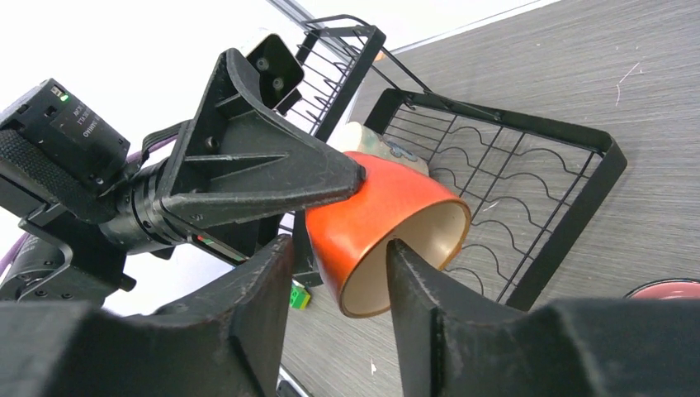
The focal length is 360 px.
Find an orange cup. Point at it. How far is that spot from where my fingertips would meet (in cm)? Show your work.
Where the fingertips would meet: pixel (338, 246), depth ~ 14.9 cm
Orange cup: pixel (402, 207), depth ~ 12.0 cm
Ahead = object depth - fingertip depth = 12.0 - 14.9 = -2.9 cm
Right of the fingertips ~ 2.2 cm
Down from the fingertips ~ -1.7 cm
Total distance = sqrt(ahead**2 + right**2 + down**2) = sqrt((-2.9)**2 + 2.2**2 + (-1.7)**2) = 4.0 cm
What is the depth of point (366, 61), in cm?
39.3
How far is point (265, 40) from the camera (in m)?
0.235
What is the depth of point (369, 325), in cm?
57.0
